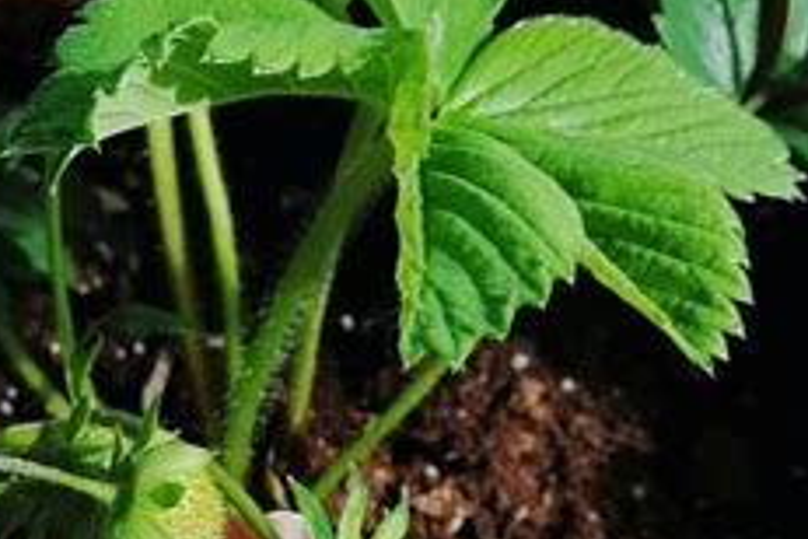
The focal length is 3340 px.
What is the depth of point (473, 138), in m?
0.365
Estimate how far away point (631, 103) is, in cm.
37.5
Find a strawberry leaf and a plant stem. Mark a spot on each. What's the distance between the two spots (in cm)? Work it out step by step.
Strawberry leaf: at (201, 54), depth ~ 35.1 cm
Plant stem: at (302, 281), depth ~ 40.2 cm
Offset in the image plane ~ 2.4 cm
Depth offset = 40.2 - 35.1 = 5.1 cm
Distance = sqrt(offset in the image plane**2 + depth offset**2) = sqrt(2.4**2 + 5.1**2) = 5.6 cm
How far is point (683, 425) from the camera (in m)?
0.507
